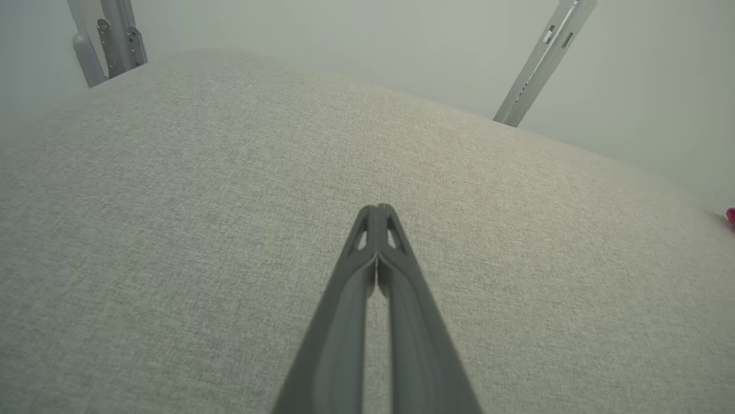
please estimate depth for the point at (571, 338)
Approx. 18.3 centimeters
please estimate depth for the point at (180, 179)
Approx. 20.0 centimeters
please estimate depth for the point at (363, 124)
Approx. 31.0 centimeters
